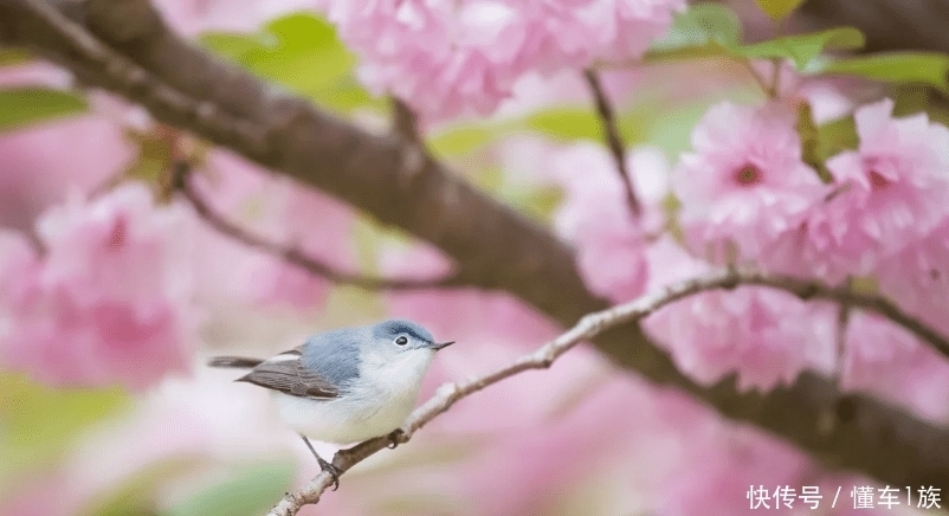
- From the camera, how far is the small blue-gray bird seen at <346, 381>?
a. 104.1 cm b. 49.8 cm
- b. 49.8 cm
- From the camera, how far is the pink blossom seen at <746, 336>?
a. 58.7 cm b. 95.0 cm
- a. 58.7 cm
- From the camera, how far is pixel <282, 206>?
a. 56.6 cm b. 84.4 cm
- b. 84.4 cm
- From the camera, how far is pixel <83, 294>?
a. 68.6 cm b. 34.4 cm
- a. 68.6 cm
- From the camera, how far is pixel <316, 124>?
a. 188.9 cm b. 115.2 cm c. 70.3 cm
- c. 70.3 cm
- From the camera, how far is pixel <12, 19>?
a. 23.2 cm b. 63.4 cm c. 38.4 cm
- b. 63.4 cm
